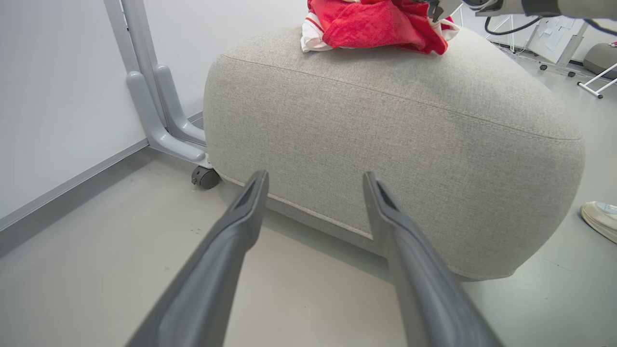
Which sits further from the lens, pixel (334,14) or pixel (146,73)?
pixel (146,73)
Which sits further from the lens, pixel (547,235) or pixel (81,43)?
pixel (81,43)
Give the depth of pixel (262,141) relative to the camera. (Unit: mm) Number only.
338
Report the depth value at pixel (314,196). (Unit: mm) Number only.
349
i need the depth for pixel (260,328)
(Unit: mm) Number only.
333
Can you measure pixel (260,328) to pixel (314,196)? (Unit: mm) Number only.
204
